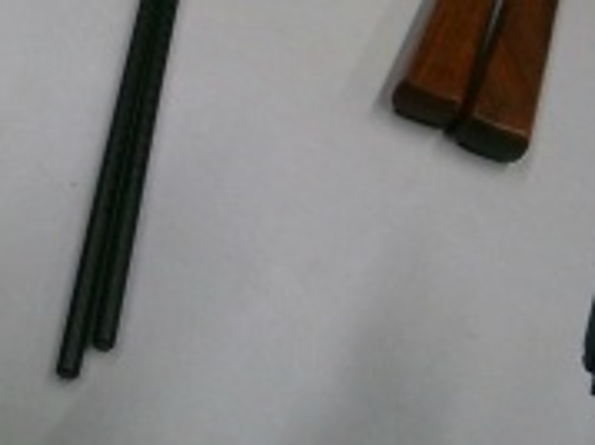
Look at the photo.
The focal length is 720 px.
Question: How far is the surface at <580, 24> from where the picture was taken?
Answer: 22.6 cm.

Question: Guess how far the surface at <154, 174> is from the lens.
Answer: 16.3 cm.

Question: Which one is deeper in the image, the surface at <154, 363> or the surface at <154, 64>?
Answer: The surface at <154, 64>.

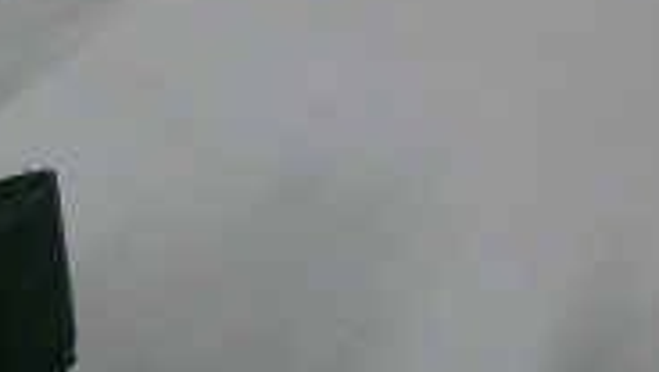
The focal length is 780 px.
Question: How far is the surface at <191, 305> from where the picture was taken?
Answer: 15.0 cm.

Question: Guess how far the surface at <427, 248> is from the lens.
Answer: 15.9 cm.

